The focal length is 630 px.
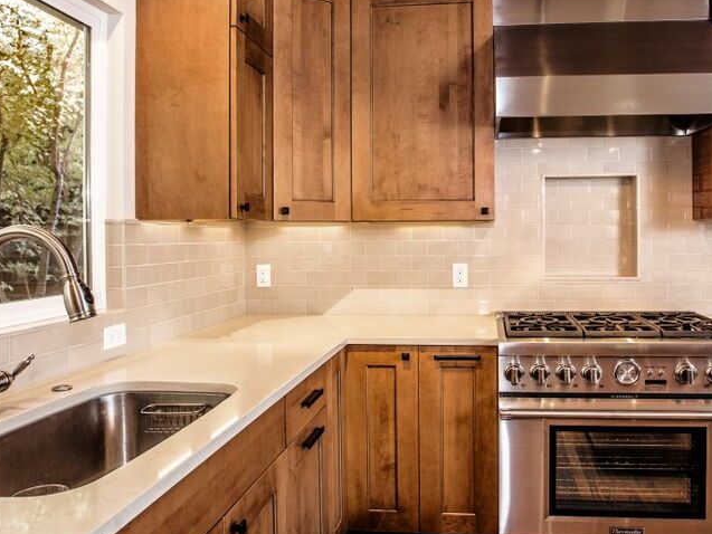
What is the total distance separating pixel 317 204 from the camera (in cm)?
274

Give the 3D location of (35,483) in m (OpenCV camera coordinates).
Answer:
(-0.72, 0.49, 1.48)

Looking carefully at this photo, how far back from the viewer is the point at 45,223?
1.96 m

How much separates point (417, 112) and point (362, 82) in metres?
0.28

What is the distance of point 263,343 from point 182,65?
1.03 metres

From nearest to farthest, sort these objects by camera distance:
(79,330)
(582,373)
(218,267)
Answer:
(79,330), (582,373), (218,267)

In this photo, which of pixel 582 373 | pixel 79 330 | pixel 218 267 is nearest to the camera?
pixel 79 330

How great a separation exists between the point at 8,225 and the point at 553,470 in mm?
2043

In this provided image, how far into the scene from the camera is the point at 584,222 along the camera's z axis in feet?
9.90

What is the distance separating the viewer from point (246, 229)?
3246 mm

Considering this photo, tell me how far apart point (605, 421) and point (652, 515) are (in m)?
0.41

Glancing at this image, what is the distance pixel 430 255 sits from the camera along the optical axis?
3116 millimetres

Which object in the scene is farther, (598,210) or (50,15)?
(598,210)

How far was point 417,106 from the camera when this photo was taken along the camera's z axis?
108 inches

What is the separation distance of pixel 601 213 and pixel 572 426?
3.78 ft

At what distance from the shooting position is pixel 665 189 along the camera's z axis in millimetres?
2923

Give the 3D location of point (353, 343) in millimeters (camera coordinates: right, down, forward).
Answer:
(-5, 306, 2529)

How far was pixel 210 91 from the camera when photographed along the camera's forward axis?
2213 millimetres

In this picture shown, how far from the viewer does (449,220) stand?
9.04 ft

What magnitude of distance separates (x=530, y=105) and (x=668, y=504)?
5.35 ft

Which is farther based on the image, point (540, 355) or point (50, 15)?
point (540, 355)

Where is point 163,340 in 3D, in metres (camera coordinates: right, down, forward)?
(-0.72, 0.27, 2.43)

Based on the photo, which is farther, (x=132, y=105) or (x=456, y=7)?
(x=456, y=7)
